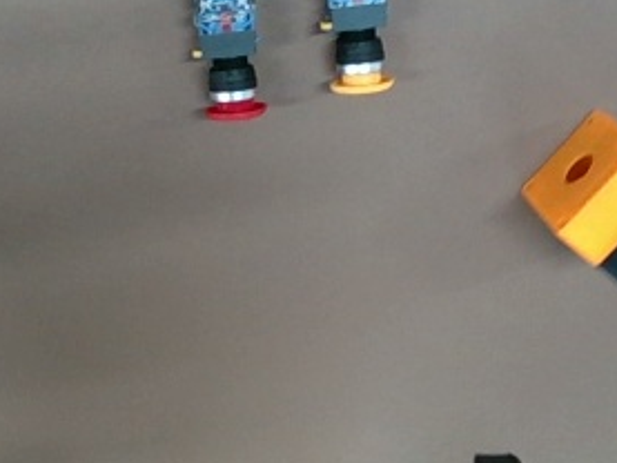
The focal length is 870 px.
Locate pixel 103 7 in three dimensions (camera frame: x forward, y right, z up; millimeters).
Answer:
(506, -124, 135)

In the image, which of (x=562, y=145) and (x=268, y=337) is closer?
(x=562, y=145)

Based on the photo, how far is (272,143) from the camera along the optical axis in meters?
0.547

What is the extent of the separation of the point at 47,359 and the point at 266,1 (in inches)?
11.36

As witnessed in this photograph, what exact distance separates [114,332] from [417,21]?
29.0 cm

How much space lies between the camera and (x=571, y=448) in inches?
25.88

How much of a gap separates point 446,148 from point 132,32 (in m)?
0.211

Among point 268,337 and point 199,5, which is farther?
point 268,337

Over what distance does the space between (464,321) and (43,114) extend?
31.5cm

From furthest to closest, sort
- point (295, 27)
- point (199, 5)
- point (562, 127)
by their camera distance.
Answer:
point (562, 127) → point (295, 27) → point (199, 5)

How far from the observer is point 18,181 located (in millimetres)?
546

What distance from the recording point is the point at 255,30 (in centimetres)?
49.0

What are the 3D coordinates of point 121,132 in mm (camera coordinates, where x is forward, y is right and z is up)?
(538, -118, 63)

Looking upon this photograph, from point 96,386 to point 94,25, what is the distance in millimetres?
254

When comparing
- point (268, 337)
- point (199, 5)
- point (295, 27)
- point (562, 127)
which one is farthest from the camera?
point (268, 337)

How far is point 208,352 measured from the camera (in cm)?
60.5

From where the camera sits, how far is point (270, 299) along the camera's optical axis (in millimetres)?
592

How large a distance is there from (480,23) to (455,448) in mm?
313

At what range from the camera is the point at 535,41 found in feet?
1.748

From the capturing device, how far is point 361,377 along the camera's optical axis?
62.1cm

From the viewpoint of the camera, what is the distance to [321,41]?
523mm

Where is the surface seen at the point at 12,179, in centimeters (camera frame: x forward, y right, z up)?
(54.5, -19.0, 3.4)
